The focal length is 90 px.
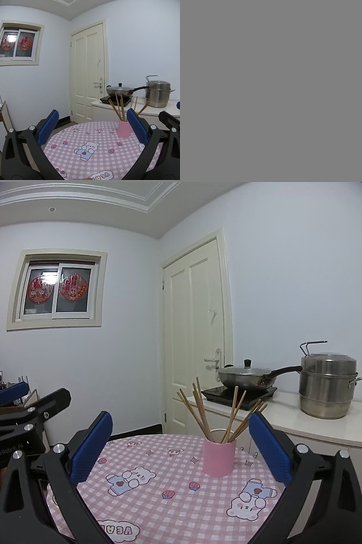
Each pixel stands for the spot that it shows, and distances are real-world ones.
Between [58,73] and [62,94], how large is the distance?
45.9 centimetres

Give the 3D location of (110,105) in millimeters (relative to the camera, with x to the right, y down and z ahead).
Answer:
(191, 145, 779)

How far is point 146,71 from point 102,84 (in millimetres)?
691

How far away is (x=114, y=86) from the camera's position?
47.00 inches

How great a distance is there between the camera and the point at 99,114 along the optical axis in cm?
80.9

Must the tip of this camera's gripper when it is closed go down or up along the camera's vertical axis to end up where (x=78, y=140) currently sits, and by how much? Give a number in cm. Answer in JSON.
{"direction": "down", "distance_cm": 24.2}

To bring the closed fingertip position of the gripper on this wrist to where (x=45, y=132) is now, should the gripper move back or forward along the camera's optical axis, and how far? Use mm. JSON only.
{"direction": "back", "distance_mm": 56}

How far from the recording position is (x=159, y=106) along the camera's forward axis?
56.7cm

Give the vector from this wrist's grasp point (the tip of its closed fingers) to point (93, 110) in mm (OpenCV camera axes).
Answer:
(28, 182, 721)

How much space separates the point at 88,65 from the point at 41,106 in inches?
45.92

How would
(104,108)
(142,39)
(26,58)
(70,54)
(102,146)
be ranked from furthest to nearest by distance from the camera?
(70,54) > (26,58) > (142,39) > (104,108) > (102,146)

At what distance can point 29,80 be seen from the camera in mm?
1220

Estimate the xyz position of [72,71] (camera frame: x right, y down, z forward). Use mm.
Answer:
(-358, -385, 1720)

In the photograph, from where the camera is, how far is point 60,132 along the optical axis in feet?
1.50

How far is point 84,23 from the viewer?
1.39m

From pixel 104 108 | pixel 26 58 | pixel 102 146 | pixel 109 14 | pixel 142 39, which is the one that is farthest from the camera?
pixel 26 58

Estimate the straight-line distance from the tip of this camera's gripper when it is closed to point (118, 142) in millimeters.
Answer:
365

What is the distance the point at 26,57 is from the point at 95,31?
1.34m

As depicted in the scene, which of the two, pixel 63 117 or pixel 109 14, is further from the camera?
pixel 63 117

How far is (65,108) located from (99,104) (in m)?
1.27

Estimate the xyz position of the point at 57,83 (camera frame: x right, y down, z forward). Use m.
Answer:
(-0.668, -0.130, 1.674)

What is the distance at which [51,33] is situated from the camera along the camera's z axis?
4.531 feet

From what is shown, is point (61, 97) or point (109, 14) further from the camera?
point (61, 97)

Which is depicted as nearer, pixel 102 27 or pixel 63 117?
pixel 102 27

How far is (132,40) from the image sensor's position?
3.023 feet

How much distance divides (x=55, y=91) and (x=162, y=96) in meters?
1.73

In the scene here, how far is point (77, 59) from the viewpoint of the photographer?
1.60 m
